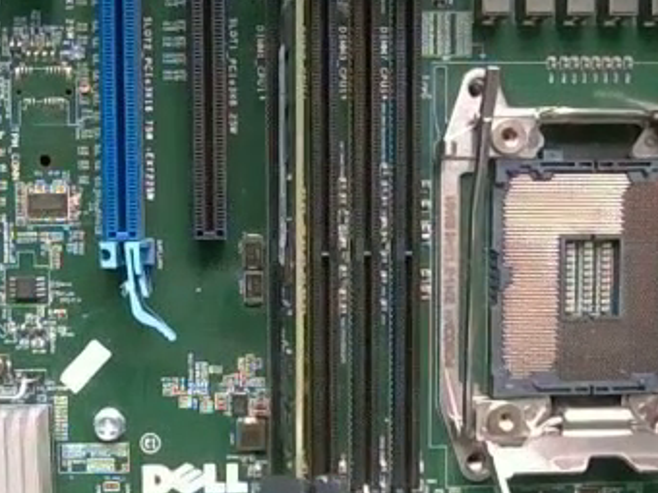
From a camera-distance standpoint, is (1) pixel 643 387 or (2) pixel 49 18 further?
(1) pixel 643 387

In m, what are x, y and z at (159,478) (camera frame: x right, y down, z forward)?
(-0.043, 0.059, 0.187)

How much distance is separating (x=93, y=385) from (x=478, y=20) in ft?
0.434

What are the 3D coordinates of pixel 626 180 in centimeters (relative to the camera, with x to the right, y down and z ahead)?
(7.4, -1.6, 19.9)

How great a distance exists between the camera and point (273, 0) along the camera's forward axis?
18.6cm

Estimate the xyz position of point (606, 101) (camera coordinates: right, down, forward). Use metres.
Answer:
(0.069, -0.037, 0.201)

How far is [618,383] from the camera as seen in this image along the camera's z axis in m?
0.200

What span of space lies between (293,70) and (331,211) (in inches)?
1.40

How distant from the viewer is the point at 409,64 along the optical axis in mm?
191

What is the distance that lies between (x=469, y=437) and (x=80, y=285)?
0.105 m

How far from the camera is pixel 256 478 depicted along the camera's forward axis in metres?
0.191

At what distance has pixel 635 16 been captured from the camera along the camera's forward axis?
20.0 centimetres

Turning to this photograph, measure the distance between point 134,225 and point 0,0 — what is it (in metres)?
0.065

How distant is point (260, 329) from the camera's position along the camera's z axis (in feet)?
0.623

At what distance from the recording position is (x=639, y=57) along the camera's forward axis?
202 mm

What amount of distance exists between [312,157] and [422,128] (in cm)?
2.9

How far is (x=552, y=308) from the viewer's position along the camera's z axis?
198mm

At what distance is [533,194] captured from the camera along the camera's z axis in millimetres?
196

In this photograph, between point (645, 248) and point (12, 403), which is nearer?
point (12, 403)
